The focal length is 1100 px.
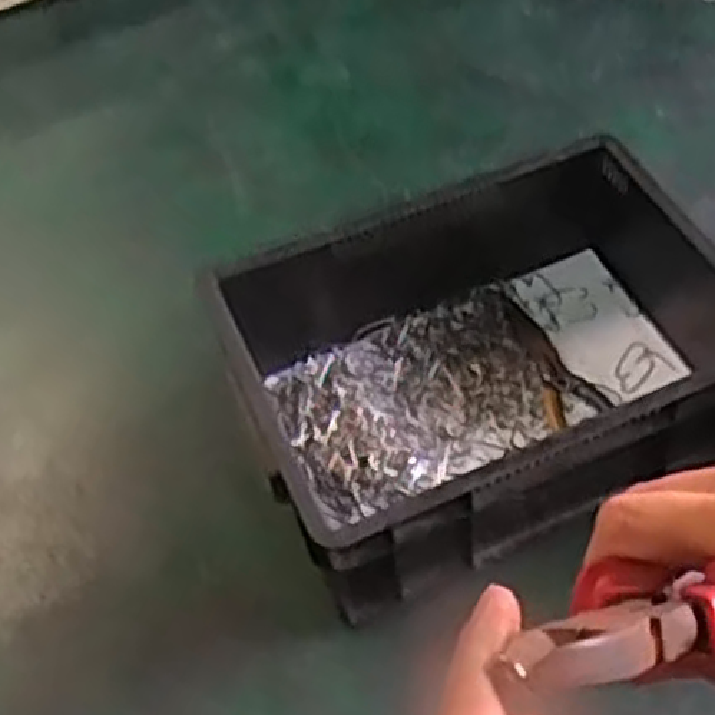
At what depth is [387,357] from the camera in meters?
0.857

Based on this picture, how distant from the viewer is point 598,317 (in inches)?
34.21

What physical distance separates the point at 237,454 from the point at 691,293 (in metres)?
0.373

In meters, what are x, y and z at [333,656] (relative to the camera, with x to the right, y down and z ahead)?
(-0.014, 0.193, 0.722)

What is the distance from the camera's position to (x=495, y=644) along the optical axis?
0.754 feet

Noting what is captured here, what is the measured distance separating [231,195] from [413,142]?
0.181 m

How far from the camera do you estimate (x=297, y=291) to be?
88.8 centimetres

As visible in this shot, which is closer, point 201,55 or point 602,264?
point 602,264

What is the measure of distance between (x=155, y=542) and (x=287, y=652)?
142 millimetres

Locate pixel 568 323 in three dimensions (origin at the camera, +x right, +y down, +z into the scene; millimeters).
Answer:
(169, -28, 865)

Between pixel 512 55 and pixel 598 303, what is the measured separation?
0.361 metres

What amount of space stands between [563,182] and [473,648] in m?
0.663

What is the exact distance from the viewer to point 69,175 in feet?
3.346

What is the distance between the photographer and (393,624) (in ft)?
2.385

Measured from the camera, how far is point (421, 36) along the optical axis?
1.140 meters

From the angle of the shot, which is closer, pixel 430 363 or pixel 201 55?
pixel 430 363

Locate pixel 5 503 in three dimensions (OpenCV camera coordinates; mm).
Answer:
(-250, 104, 826)

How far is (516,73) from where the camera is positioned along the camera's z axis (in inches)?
43.26

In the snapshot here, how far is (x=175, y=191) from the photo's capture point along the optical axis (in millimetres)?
1007

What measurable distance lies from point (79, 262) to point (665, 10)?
65.2cm
